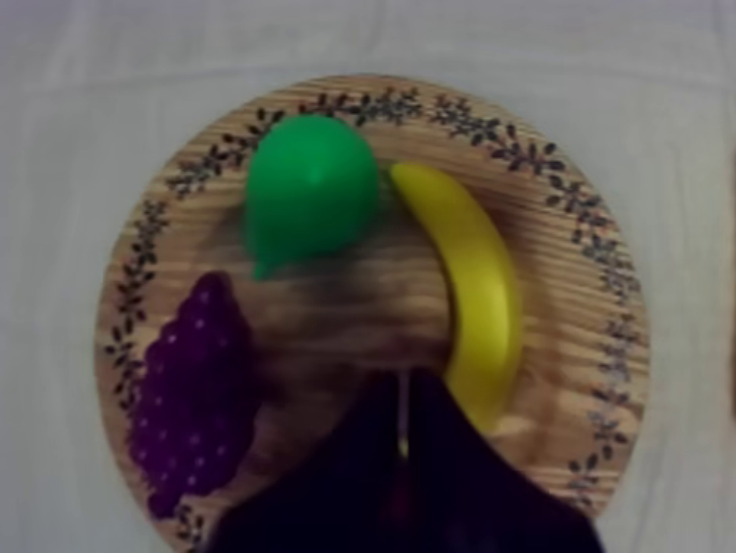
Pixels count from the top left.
Judging by eye, the banana at (481, 302) is 25.6 cm from the camera.
Judging by eye, pixel (535, 455) is 27.6 cm from the camera.
Judging by eye, pixel (216, 49) is 31.6 cm from the camera.
Judging by eye, pixel (41, 503) is 30.6 cm from the camera.
Judging by eye, pixel (485, 277) is 25.6 cm from the camera.
